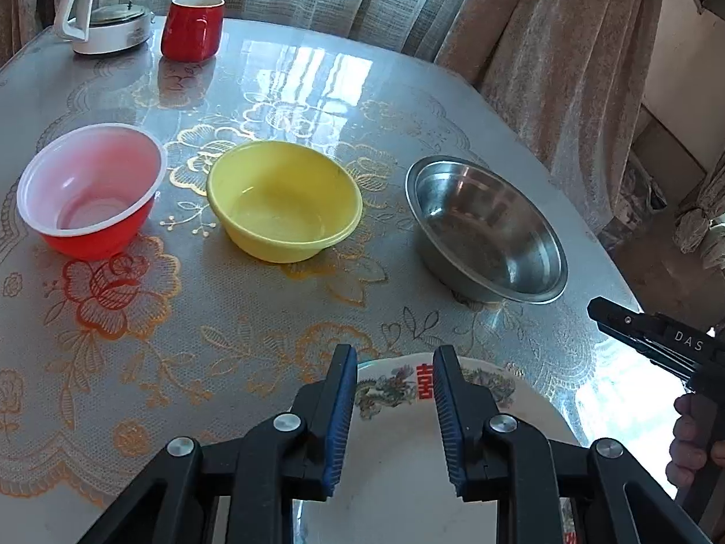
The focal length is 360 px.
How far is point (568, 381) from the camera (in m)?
0.303
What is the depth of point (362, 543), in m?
0.143
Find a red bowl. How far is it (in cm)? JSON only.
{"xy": [111, 163], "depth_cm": 20.3}
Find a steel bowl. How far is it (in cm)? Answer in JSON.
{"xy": [484, 239], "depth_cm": 37.0}
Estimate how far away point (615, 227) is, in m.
1.793
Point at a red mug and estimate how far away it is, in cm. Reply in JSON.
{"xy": [192, 32], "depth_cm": 34.1}
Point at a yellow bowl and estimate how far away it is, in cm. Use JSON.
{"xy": [282, 199], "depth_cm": 29.2}
